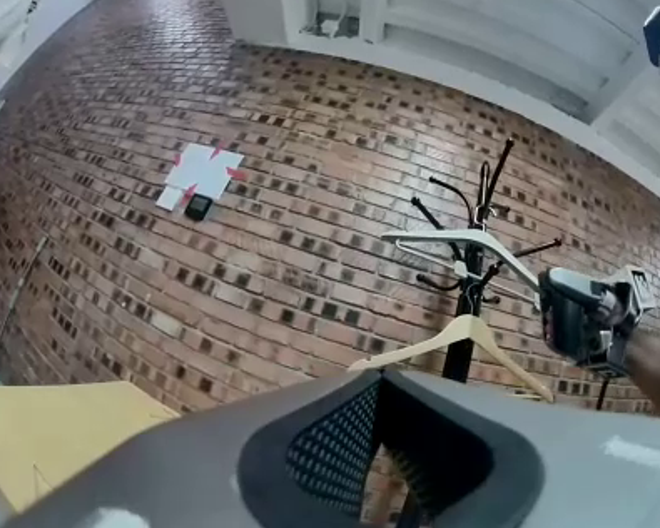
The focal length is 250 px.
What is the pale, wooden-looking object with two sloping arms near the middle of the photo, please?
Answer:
A clothes hanger
Where along the depth axis is the rack near [473, 263], counting from the camera? Round it. Reply in plain English.
Answer:
I'd estimate 54 centimetres.
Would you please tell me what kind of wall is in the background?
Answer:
It is a brick wall in brown and reddish tones with some darker bricks.
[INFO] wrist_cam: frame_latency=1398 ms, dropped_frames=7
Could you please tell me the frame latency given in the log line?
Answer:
1398 ms
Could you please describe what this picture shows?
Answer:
A tilted, wide-angle view shows a black coat stand with hangers in front of a brick wall, with a gripper at the right and a large grey object with a dark opening in the foreground.
